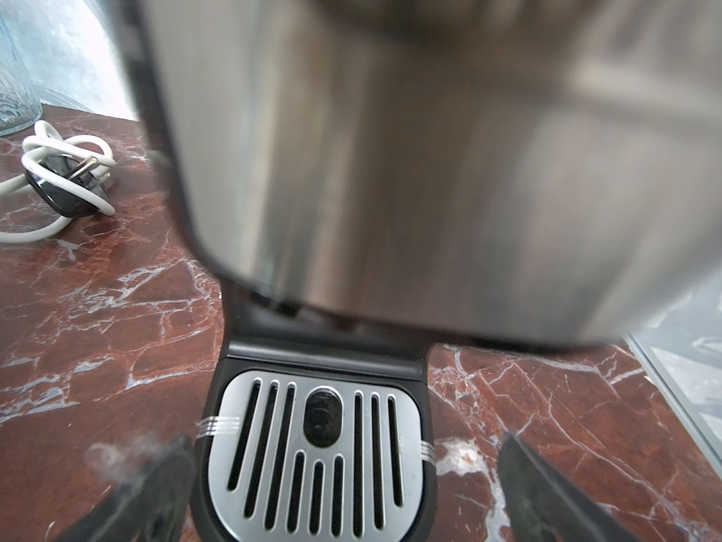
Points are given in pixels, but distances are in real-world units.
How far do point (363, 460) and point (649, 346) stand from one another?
28.9 cm

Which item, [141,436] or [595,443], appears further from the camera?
[595,443]

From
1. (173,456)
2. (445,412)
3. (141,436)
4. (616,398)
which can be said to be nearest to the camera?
(173,456)

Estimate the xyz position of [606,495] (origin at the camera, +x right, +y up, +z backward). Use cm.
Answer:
(14.3, -12.3, -18.6)

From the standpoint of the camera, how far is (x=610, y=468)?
197 millimetres

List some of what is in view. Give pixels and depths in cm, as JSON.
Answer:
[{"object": "slotted drip tray", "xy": [319, 445], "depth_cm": 14.7}]

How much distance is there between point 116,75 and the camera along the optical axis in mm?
372

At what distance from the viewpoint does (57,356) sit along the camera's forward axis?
16.8 cm

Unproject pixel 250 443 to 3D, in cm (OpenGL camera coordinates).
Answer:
(-5.2, -7.5, -13.8)

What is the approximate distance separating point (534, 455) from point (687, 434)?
247 mm

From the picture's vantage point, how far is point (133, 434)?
152mm

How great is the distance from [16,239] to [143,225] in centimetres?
7.8

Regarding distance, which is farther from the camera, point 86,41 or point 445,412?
point 86,41

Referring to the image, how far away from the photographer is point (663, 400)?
0.244 metres

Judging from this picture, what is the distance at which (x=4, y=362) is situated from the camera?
160 mm

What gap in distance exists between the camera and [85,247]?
225 millimetres

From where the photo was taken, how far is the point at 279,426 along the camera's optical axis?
0.147 meters

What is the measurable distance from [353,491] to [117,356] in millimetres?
156
